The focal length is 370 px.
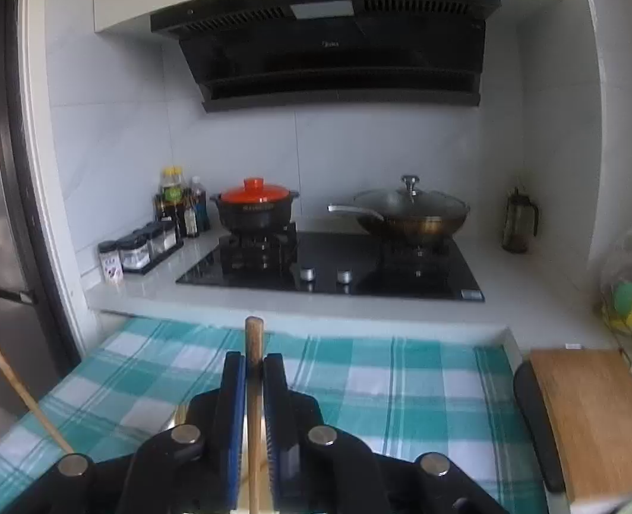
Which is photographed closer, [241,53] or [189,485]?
[189,485]

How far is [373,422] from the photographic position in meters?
0.52

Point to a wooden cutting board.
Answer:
[602,419]

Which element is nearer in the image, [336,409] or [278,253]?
[336,409]

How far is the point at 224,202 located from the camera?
3.072 ft

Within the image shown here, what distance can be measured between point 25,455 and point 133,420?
20.7 centimetres

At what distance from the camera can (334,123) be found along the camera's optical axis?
1.14 meters

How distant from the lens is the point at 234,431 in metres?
0.08

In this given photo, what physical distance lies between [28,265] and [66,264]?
0.476 ft

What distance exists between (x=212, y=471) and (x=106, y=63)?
1.15m

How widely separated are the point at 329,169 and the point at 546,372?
909mm

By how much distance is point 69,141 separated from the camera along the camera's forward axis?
73.9cm

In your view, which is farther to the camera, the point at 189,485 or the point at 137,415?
the point at 137,415

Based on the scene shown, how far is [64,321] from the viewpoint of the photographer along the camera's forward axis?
796 mm

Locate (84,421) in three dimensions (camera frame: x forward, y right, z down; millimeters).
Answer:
(482, -383, 284)

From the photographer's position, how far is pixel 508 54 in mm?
944

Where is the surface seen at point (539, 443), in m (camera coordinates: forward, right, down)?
(0.406, 0.337, 0.259)

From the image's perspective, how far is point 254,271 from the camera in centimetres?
93.1
